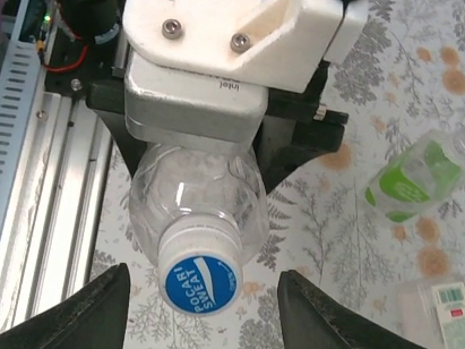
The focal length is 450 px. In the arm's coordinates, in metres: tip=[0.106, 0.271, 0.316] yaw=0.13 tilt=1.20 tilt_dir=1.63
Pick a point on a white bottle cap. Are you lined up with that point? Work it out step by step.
White bottle cap: pixel (199, 248)
Going straight down, the gripper lands at: (202, 278)
Gap right in the picture ≈ -0.002 m
Gap up in the picture ≈ 0.008 m
Picture right, in the arm's axes = (cos(yaw), sin(yaw)) = (cos(0.13), sin(0.13)) = (0.992, 0.130)
Picture up, in the arm's axes = (-sin(yaw), cos(yaw)) = (-0.130, 0.992)
Move = gap right × picture right + gap up × picture up = -0.002 × (0.992, 0.130) + 0.008 × (-0.130, 0.992) = (-0.003, 0.008) m
Target = tip + move = (0.106, 0.271) + (-0.003, 0.008) = (0.103, 0.279) m
Length of the move = √((-0.003)² + 0.008²) = 0.009 m
Lined up (within 0.02 m)? 0.009 < 0.02, so yes
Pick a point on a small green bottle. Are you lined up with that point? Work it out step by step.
Small green bottle: pixel (436, 166)
Going straight down, the gripper lands at: (202, 278)
Gap right in the picture ≈ 0.243 m
Gap up in the picture ≈ 0.146 m
Picture right, in the arm's axes = (cos(yaw), sin(yaw)) = (cos(0.13), sin(0.13)) = (0.992, 0.130)
Picture up, in the arm's axes = (-sin(yaw), cos(yaw)) = (-0.130, 0.992)
Move = gap right × picture right + gap up × picture up = 0.243 × (0.992, 0.130) + 0.146 × (-0.130, 0.992) = (0.222, 0.176) m
Target = tip + move = (0.106, 0.271) + (0.222, 0.176) = (0.328, 0.447) m
Length of the move = √(0.222² + 0.176²) = 0.283 m
Lined up (within 0.02 m)? 0.283 ≥ 0.02, so no
